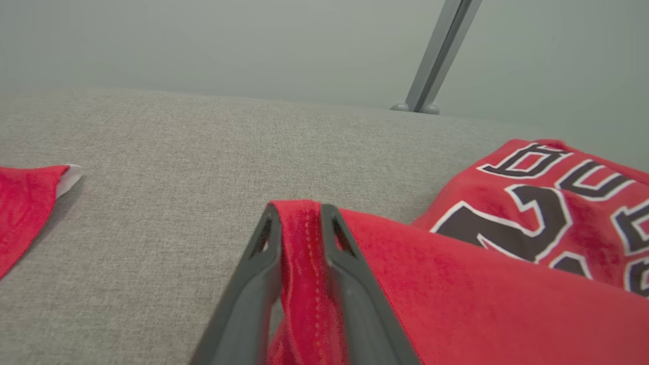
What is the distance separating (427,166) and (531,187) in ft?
0.30

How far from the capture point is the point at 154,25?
1.539 ft

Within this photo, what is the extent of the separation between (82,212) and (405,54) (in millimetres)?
557

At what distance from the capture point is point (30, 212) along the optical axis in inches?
5.67

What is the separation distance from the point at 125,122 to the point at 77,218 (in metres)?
0.11

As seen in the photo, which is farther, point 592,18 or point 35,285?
point 592,18

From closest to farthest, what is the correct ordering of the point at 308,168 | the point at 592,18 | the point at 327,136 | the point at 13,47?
the point at 308,168, the point at 327,136, the point at 13,47, the point at 592,18

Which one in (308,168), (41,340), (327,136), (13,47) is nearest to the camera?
(41,340)

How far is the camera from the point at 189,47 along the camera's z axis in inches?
19.70

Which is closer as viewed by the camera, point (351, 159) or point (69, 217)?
point (69, 217)

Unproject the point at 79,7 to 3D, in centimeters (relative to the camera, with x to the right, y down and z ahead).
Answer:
(-37.6, -27.1, 43.6)

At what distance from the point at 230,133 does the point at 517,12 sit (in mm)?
573

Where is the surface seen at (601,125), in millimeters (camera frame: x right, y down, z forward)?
(665, -137, 730)

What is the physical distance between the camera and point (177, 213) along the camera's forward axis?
167 millimetres

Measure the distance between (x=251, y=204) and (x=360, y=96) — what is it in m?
0.48

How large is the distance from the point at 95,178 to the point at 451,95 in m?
0.65

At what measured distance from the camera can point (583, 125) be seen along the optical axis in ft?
2.38

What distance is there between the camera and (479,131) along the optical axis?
0.32 m

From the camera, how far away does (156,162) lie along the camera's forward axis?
7.81 inches

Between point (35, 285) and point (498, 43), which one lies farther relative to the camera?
point (498, 43)

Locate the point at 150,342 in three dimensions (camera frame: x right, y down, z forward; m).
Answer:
(-0.071, 0.066, 0.117)

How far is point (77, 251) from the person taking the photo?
14.0cm

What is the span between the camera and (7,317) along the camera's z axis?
0.368 feet
